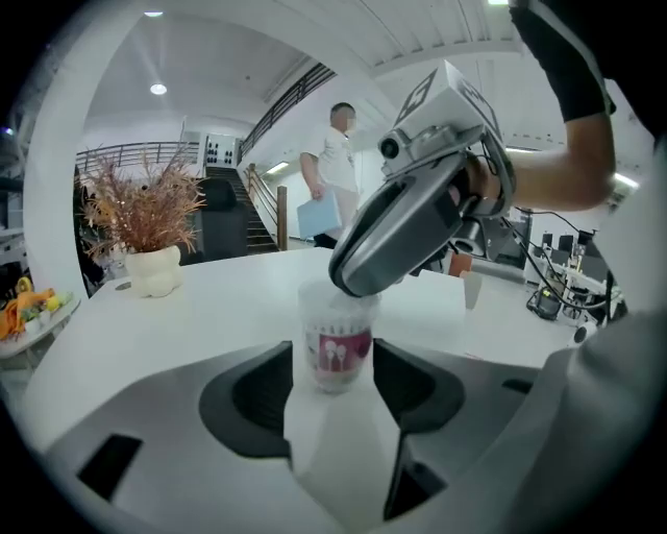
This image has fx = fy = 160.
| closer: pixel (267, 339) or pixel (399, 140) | Pixel (399, 140). |
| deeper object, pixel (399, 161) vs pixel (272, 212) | Pixel (272, 212). |
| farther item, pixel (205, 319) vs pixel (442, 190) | Pixel (205, 319). |
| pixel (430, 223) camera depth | 9 centimeters. |
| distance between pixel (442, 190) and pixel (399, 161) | 6 centimeters. |
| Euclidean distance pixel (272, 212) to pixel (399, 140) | 355 centimeters. |
